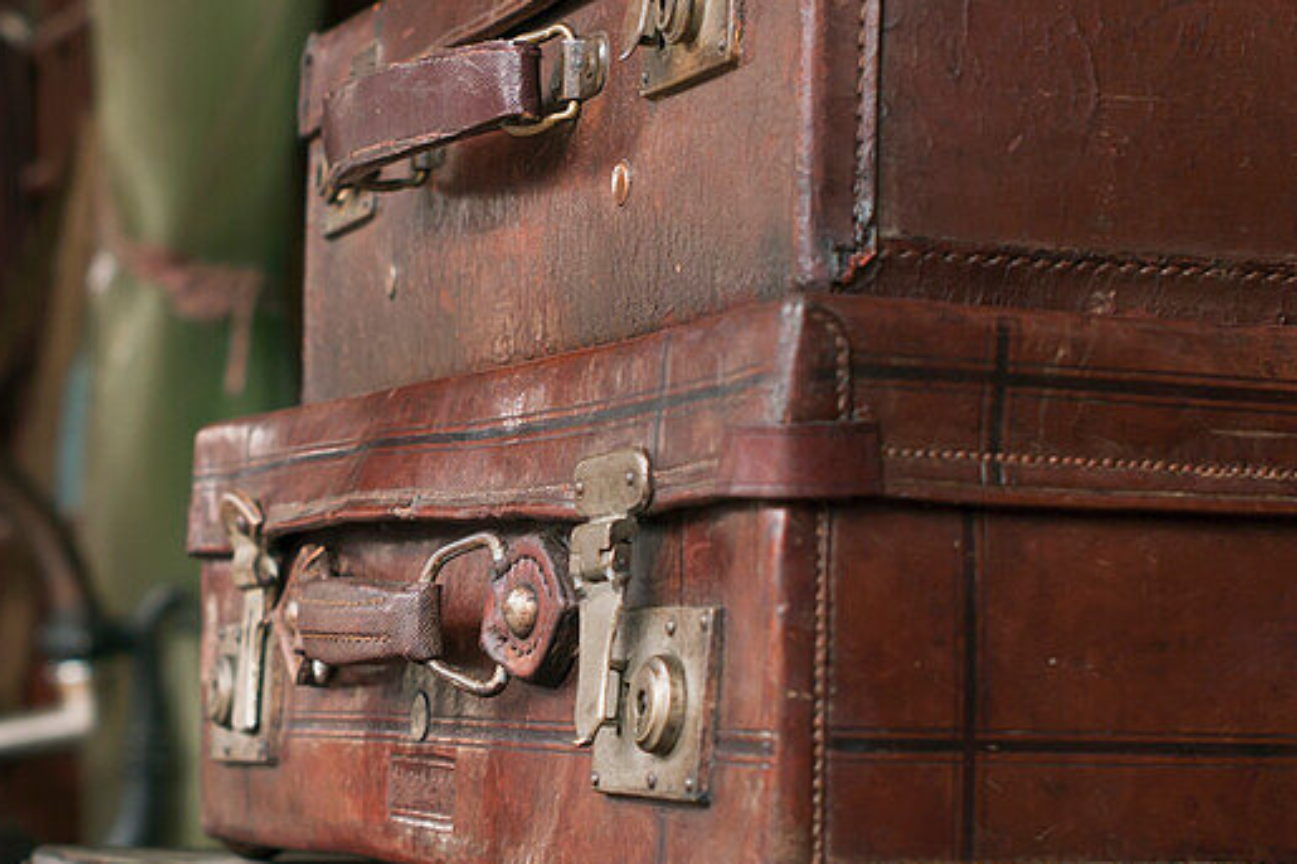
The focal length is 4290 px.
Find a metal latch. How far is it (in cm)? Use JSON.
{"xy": [635, 651], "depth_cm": 133.0}
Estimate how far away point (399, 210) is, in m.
1.535
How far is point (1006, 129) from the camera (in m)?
1.318
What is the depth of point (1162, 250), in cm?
133.1
